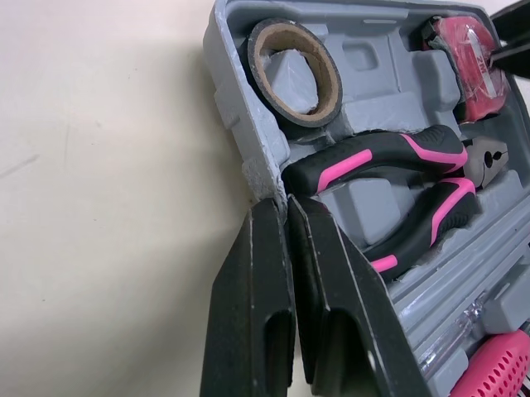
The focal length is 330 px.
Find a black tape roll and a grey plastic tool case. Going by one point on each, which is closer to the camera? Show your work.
Black tape roll: pixel (330, 87), depth: about 11.9 cm
Grey plastic tool case: pixel (376, 66), depth: about 15.8 cm
Compare the depths: 11.9 < 15.8
Closer: black tape roll
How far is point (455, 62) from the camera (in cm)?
17.6
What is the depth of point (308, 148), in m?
0.127
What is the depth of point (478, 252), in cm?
15.7
